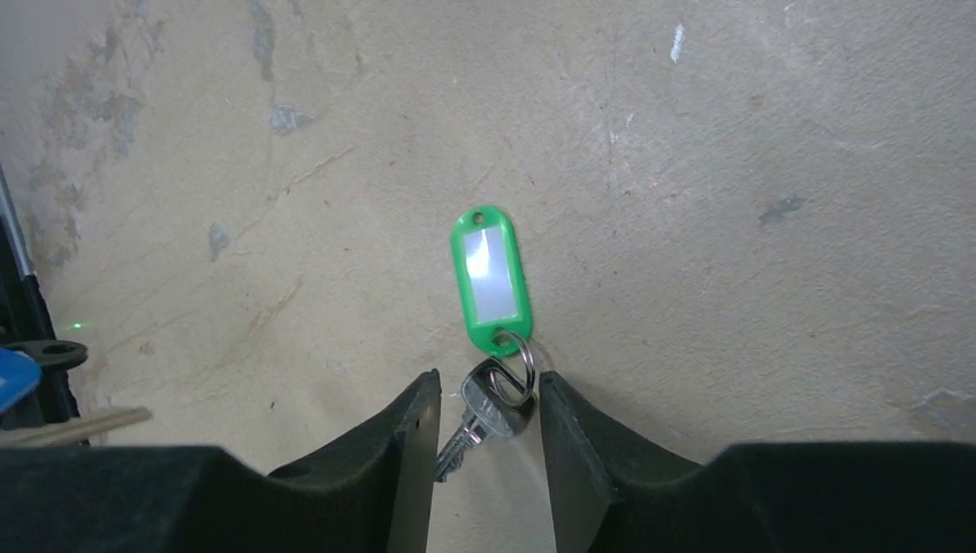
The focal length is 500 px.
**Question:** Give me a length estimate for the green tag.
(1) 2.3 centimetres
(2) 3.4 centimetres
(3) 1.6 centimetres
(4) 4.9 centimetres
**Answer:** 4

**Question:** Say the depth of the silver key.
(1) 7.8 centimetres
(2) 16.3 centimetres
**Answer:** 2

